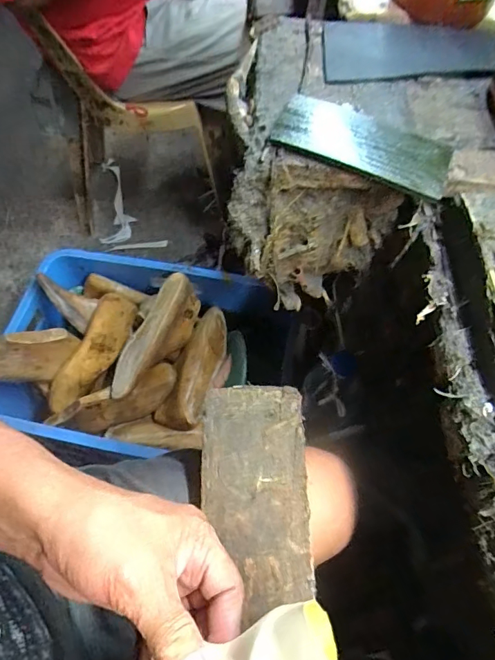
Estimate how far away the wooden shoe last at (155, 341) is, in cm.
77.0
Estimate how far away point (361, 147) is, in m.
0.363
